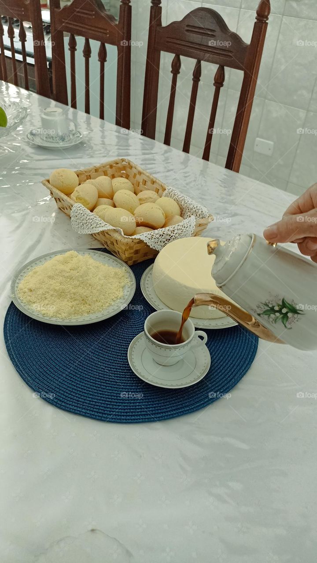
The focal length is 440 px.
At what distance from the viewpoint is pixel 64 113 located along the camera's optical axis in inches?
58.3

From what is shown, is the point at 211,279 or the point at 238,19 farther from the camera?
the point at 238,19

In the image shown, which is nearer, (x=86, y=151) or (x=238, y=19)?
(x=86, y=151)

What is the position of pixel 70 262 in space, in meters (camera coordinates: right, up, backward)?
(-0.15, 0.03, -0.75)

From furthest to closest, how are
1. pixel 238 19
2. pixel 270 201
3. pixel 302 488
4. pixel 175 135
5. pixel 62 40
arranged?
1. pixel 175 135
2. pixel 238 19
3. pixel 62 40
4. pixel 270 201
5. pixel 302 488

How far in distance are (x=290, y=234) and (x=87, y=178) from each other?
1.94ft

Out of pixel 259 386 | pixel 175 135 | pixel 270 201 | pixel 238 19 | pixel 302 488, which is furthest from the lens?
pixel 175 135

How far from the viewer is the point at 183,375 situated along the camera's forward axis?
2.05 ft

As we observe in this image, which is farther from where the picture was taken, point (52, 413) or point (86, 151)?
point (86, 151)

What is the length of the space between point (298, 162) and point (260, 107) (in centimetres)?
33

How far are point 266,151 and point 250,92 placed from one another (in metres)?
0.98

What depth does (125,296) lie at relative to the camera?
0.75 m

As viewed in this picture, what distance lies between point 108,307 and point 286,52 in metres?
1.75

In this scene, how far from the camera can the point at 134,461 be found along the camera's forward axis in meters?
0.53

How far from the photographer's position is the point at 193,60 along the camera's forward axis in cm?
234

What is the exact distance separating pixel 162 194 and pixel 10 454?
0.64m

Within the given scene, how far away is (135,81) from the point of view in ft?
9.09

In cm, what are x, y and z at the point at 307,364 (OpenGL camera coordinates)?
(23, -13, -68)

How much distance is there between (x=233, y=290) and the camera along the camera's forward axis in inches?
21.2

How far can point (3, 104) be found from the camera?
53.3 inches

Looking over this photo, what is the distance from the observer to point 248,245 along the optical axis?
0.53 m

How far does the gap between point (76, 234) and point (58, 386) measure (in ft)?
1.38

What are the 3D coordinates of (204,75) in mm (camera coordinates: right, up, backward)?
(245, 1088, -2320)
